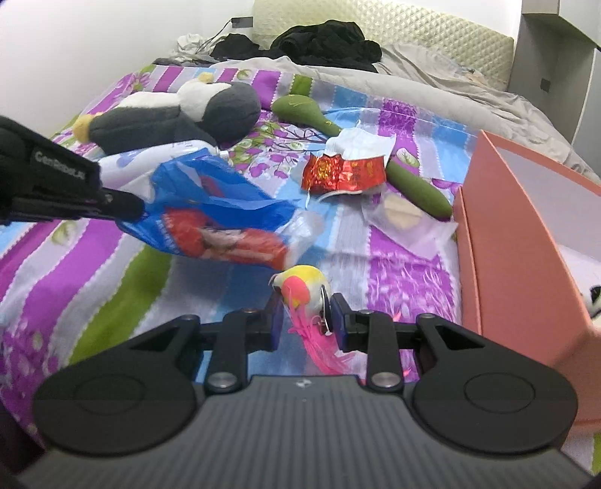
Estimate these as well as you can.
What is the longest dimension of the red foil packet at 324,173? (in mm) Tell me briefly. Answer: 100 mm end to end.
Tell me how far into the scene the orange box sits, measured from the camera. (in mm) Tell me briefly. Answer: About 142 mm from the camera.
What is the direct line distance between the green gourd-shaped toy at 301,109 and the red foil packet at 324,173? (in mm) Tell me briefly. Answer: approx 258 mm
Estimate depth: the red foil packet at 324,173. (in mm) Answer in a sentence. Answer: That's 335 mm.
